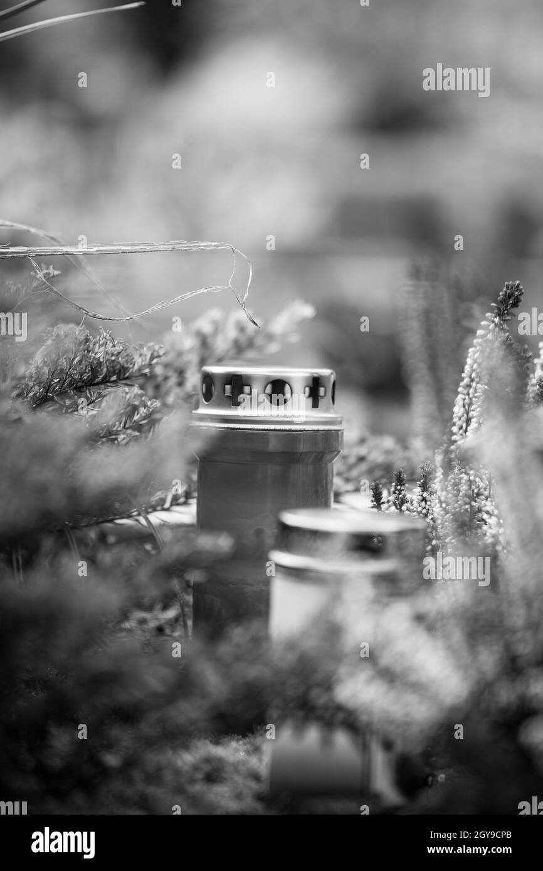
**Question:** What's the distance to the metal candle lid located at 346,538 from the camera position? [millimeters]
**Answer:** 554

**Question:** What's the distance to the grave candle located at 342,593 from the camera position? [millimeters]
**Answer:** 537

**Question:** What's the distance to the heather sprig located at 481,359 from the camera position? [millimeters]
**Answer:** 579

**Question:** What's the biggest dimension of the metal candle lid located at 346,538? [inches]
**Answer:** 2.5

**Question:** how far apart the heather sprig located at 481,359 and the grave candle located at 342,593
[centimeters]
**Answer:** 12.3

